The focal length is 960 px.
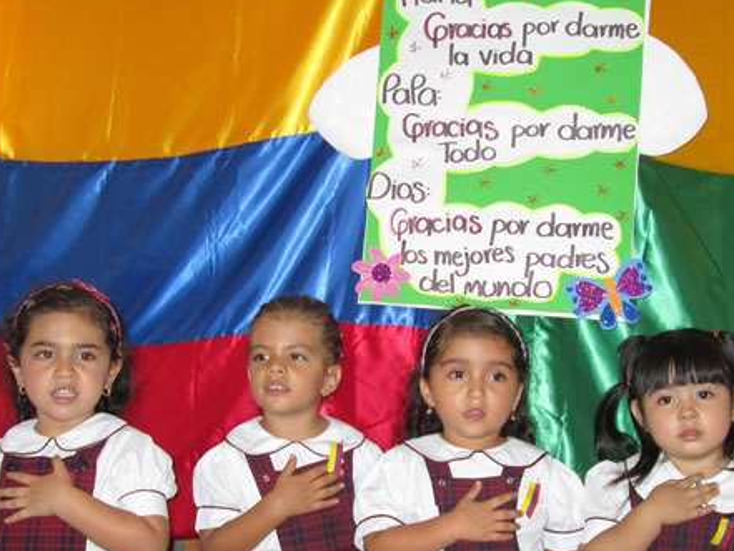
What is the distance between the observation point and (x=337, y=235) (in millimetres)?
2229

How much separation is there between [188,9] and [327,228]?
0.62 metres

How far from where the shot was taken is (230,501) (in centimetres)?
192

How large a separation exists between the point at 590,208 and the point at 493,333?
435 millimetres

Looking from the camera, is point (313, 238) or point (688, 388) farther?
point (313, 238)

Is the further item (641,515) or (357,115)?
(357,115)

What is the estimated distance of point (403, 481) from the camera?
1865mm

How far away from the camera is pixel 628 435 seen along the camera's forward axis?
6.73 ft

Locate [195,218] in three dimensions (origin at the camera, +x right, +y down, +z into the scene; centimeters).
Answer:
(-40, -13, 227)

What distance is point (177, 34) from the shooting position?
2327mm

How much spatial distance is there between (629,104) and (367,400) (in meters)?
0.89

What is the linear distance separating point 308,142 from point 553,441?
886 millimetres

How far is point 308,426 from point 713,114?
1132mm

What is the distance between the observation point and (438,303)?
7.13 ft

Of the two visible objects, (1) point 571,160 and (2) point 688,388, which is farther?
(1) point 571,160

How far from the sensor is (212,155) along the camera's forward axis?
228 cm

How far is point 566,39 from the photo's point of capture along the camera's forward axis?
219 cm

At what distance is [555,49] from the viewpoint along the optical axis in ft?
7.18

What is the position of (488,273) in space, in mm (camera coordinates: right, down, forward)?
(275, -3, 2164)

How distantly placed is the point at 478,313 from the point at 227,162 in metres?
0.72

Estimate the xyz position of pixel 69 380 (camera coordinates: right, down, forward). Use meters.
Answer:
(-0.59, 0.21, 1.92)
